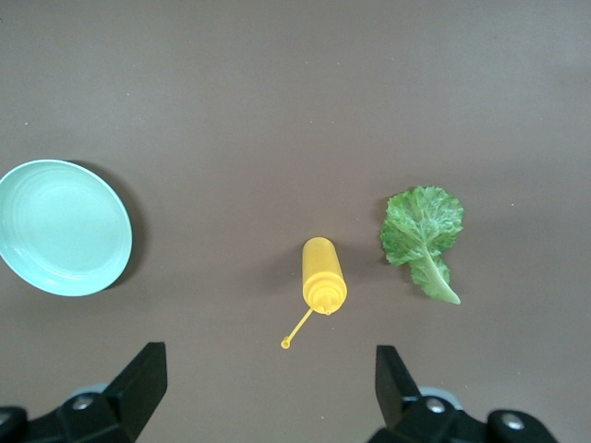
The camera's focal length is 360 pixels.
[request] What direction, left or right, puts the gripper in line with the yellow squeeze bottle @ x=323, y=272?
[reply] Confirmed: right.
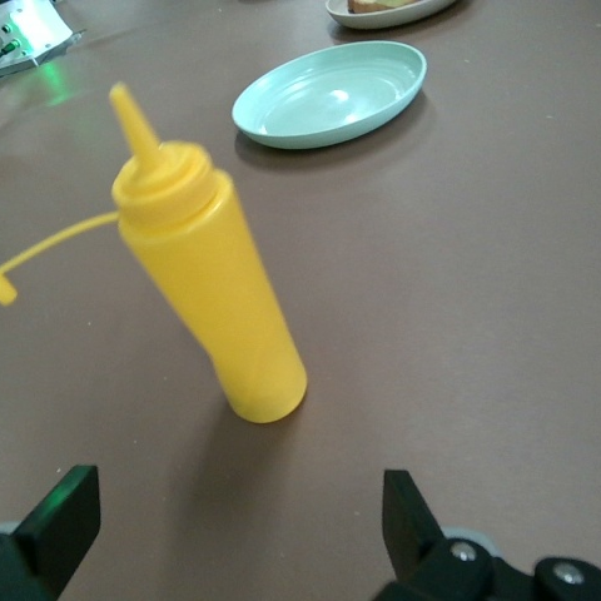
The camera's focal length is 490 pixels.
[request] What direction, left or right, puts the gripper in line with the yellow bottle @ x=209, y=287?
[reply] Confirmed: left.
